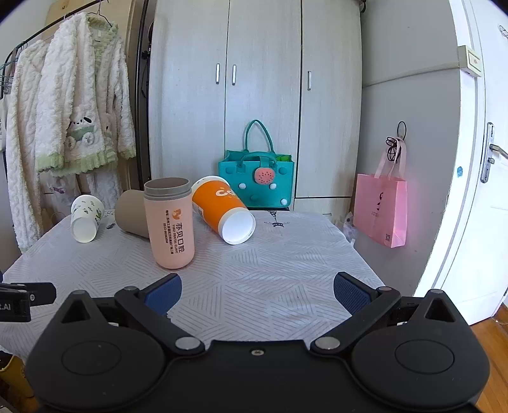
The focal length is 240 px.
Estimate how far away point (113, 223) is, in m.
0.427
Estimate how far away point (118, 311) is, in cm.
7.3
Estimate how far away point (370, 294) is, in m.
0.090
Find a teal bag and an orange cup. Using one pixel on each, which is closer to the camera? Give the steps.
Teal bag: pixel (260, 178), depth ≈ 90.3 cm
Orange cup: pixel (221, 208), depth ≈ 37.4 cm
Depths: 37.4 < 90.3
Closer to the camera: orange cup
